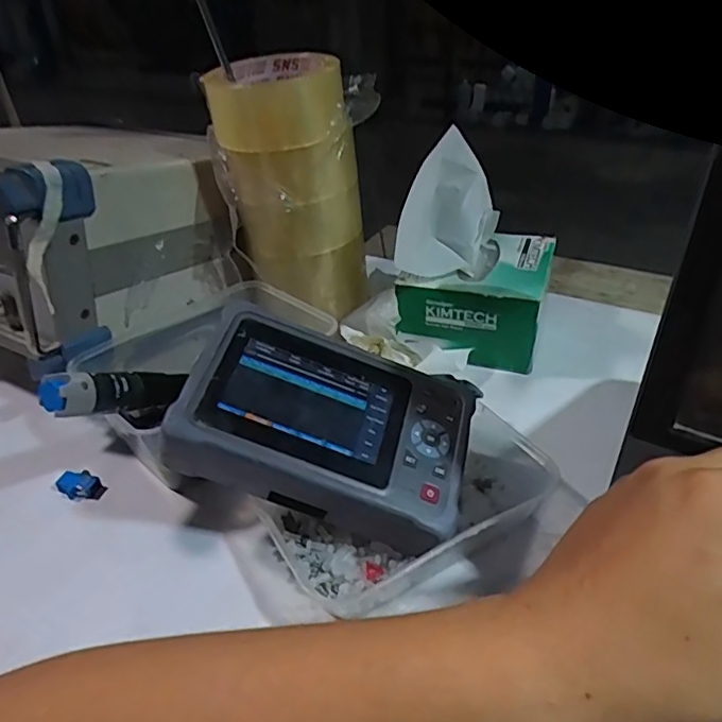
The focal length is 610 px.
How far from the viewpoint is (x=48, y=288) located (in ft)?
1.35

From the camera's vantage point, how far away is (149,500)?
1.368 feet

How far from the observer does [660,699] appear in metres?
0.19

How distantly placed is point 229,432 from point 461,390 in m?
0.15

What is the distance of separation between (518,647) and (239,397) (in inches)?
8.02

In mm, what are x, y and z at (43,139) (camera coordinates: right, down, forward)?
(-317, -221, 605)

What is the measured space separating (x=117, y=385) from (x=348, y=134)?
0.27m

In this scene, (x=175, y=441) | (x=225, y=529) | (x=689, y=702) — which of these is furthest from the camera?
(x=225, y=529)

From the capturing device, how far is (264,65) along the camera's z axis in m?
0.50

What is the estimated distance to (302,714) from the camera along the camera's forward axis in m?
0.20

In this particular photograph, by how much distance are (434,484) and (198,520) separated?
0.16 m

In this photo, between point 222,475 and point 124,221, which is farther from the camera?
point 124,221

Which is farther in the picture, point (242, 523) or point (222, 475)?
point (242, 523)

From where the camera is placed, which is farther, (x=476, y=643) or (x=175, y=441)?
(x=175, y=441)

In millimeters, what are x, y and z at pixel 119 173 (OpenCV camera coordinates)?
(-175, -136, 441)

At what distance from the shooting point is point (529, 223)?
2517mm

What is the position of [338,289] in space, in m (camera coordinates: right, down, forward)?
(-0.020, -0.064, 0.542)

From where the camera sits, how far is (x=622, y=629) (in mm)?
192

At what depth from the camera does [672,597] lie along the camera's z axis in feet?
0.62

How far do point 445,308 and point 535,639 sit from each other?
32.7 cm

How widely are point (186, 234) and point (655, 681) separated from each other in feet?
1.47

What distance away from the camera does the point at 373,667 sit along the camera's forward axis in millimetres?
205

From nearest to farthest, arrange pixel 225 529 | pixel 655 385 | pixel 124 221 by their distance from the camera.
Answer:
pixel 655 385 → pixel 225 529 → pixel 124 221
